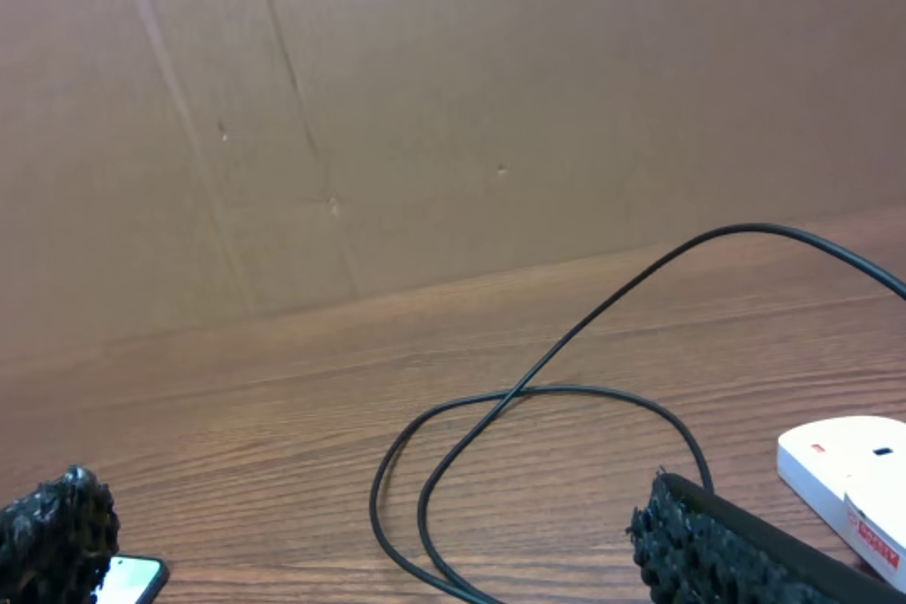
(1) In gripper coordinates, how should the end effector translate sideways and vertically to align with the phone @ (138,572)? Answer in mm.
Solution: Left: 156 mm, then down: 225 mm.
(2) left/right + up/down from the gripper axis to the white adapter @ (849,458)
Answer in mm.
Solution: Right: 225 mm, then down: 108 mm.
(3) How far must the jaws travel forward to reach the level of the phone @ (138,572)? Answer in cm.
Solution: Approximately 16.4 cm.
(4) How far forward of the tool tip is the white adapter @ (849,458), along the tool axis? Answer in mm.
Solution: Approximately 136 mm.
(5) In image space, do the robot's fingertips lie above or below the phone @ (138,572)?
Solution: Above.
